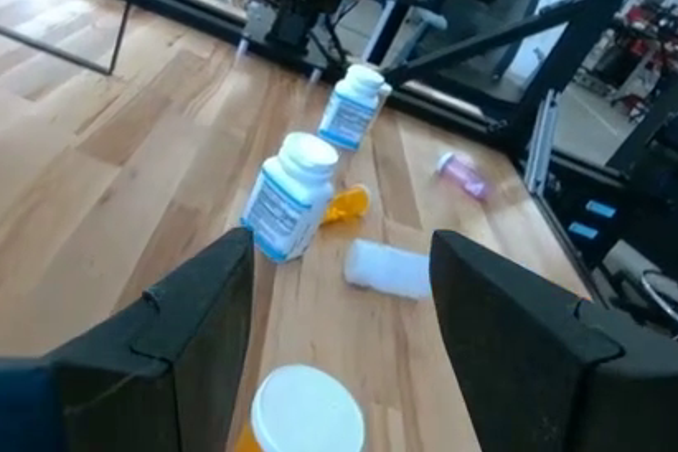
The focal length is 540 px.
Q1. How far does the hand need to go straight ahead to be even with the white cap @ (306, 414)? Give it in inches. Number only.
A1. 2.5

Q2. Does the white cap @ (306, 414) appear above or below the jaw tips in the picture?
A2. below

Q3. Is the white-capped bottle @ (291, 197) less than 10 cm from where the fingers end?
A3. no

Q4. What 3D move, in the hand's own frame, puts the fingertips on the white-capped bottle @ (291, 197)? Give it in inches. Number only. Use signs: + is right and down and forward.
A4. (-0.8, 3.5, 9.2)

